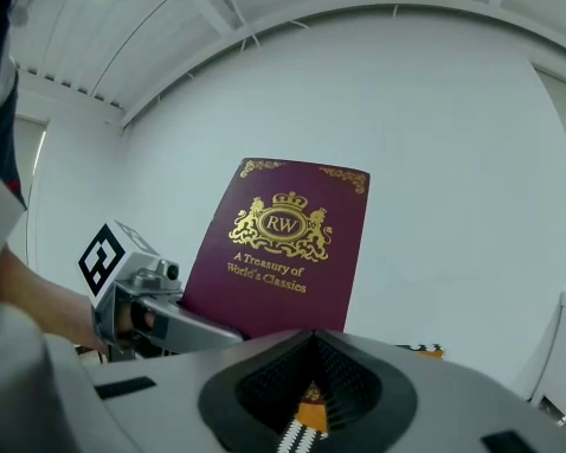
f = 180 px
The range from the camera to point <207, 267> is seven inches.
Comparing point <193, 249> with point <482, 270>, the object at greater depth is point <193, 249>.
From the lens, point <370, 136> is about thirty inches away.
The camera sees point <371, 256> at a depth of twenty-eight inches.
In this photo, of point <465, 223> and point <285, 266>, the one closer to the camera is point <285, 266>.
